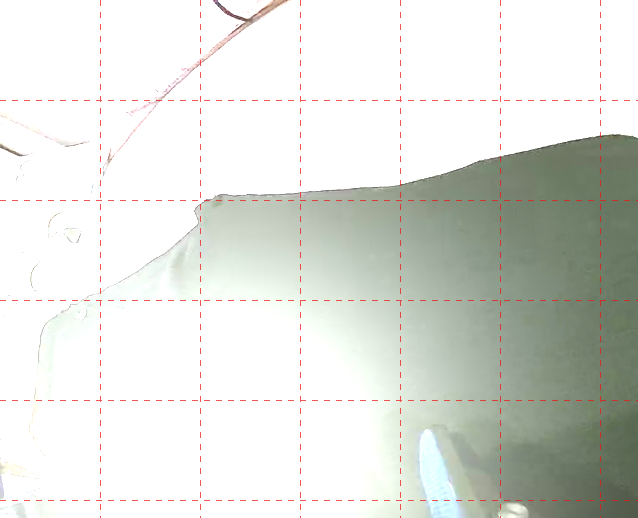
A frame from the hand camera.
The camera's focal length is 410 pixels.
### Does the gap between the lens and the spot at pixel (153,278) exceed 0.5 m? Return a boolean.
false

